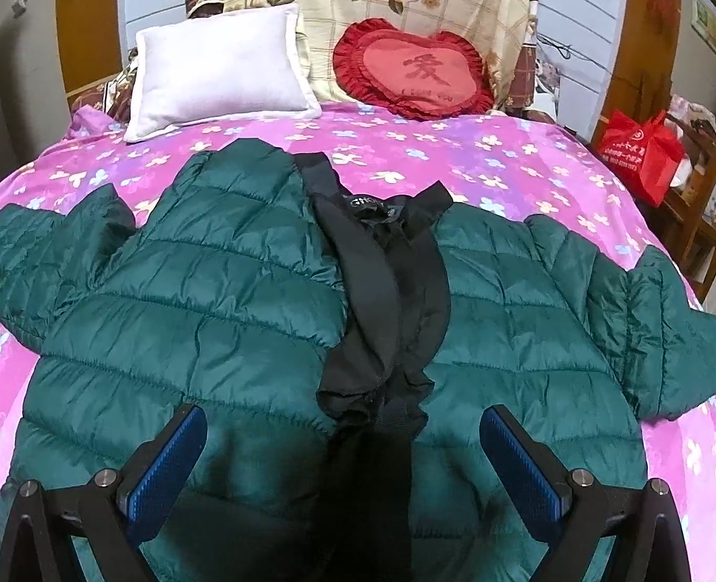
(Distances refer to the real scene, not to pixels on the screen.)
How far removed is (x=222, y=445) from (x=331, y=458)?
0.05m

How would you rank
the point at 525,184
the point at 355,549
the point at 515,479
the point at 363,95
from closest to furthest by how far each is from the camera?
1. the point at 515,479
2. the point at 355,549
3. the point at 525,184
4. the point at 363,95

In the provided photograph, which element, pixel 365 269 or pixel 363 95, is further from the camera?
pixel 363 95

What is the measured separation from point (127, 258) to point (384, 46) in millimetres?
891

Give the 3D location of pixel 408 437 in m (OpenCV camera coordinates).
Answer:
(0.026, 0.072, 0.147)

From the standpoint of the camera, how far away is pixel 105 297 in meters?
0.17

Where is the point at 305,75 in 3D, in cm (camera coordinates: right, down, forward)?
(-11.7, -52.0, 64.4)

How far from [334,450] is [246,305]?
0.10m

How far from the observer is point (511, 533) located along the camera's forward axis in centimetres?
11.6

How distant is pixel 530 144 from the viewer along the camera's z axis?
649 mm

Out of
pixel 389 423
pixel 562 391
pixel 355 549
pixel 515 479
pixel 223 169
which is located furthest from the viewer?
pixel 223 169

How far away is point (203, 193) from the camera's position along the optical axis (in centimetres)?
22.2

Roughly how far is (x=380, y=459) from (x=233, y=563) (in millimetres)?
86

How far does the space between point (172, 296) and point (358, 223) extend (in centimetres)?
14.1

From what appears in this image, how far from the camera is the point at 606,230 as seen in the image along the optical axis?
42.2cm

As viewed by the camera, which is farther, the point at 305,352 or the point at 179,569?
the point at 305,352

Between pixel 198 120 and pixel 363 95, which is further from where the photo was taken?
pixel 363 95

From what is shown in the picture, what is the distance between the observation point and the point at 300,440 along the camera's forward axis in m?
0.14

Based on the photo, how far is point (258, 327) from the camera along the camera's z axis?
183 millimetres

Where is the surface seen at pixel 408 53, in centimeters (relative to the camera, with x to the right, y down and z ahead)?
(15.2, -67.5, 72.8)

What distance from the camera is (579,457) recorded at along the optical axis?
5.77 inches

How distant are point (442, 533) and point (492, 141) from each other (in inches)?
29.03

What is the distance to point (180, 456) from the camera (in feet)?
0.26
